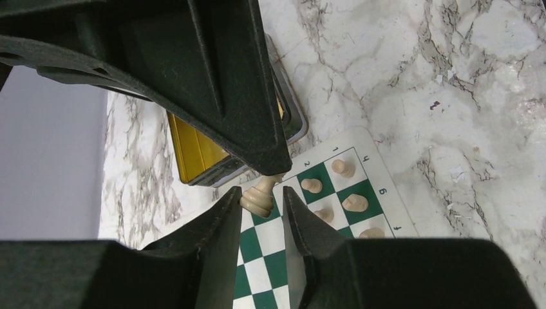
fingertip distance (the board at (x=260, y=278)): 8.7 inches
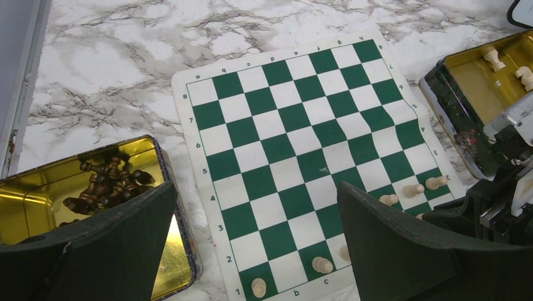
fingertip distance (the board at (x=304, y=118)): 9.6 inches
